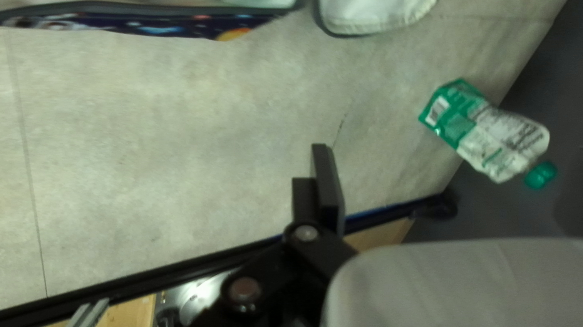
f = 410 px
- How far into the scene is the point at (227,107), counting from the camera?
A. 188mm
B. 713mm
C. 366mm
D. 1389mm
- C.
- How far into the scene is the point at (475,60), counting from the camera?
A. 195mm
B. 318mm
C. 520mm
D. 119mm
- C.
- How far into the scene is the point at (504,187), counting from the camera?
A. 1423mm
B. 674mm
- B.
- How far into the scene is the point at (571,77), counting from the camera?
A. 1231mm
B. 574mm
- B.
